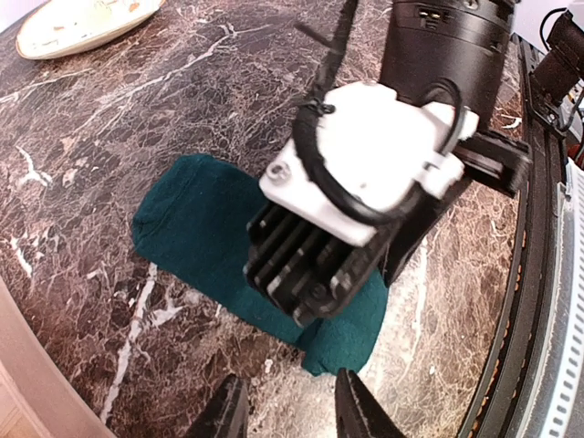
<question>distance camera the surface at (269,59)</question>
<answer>27.1 centimeters</answer>
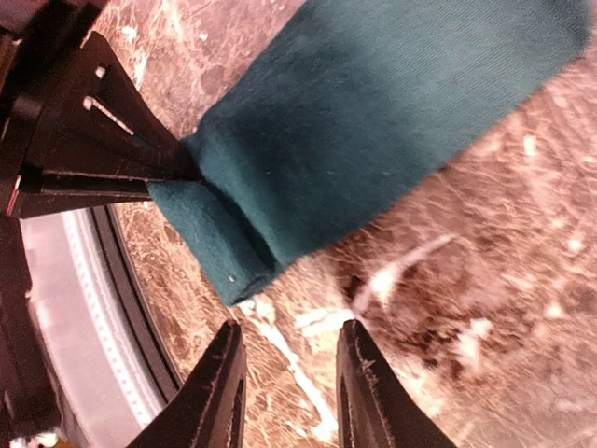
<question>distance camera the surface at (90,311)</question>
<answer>26.7 centimeters</answer>
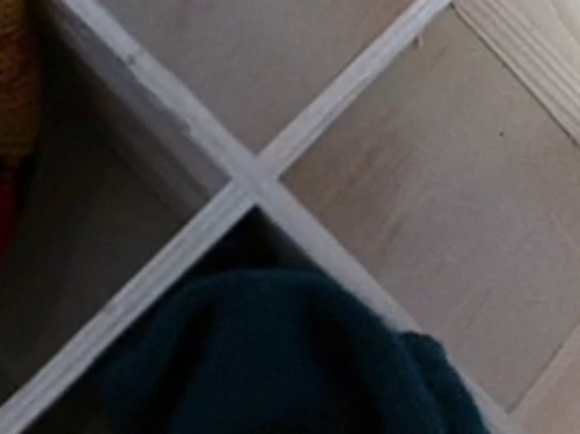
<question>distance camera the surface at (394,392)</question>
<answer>8.2 centimeters</answer>
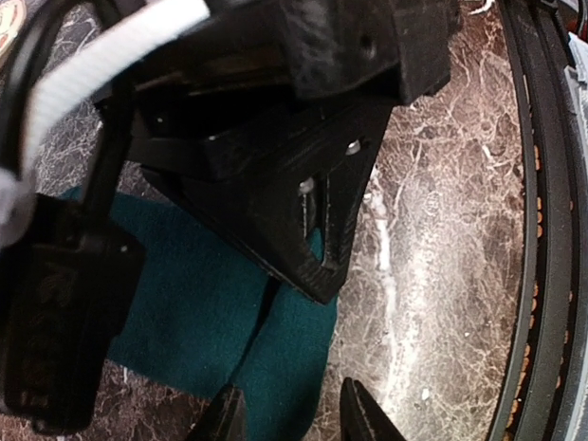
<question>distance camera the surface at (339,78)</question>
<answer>3.2 centimeters</answer>
